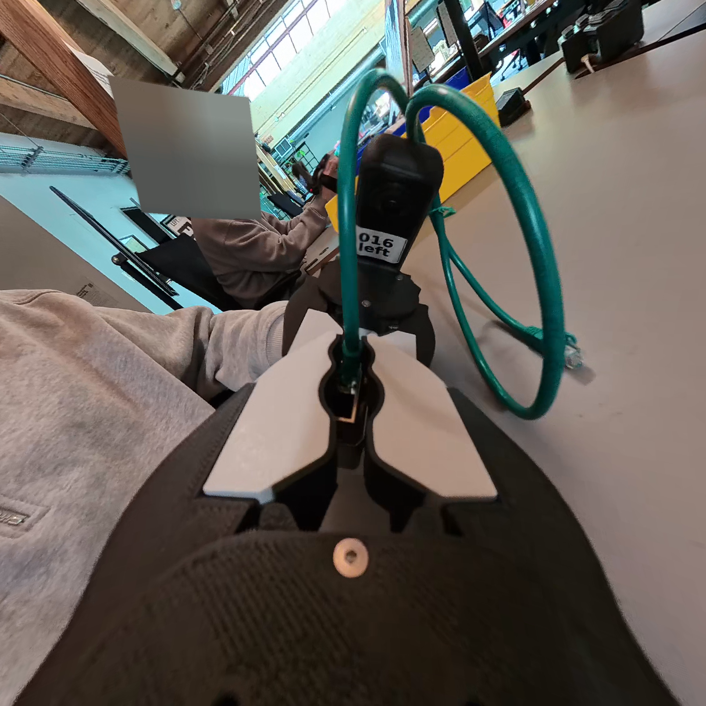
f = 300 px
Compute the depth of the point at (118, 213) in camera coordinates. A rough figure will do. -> 430 cm
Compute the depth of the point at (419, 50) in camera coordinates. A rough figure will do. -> 298 cm
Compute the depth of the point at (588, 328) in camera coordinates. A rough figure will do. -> 18 cm
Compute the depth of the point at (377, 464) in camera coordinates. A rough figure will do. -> 7 cm
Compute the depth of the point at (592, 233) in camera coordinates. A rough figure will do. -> 23 cm
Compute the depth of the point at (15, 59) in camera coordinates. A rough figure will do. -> 292 cm
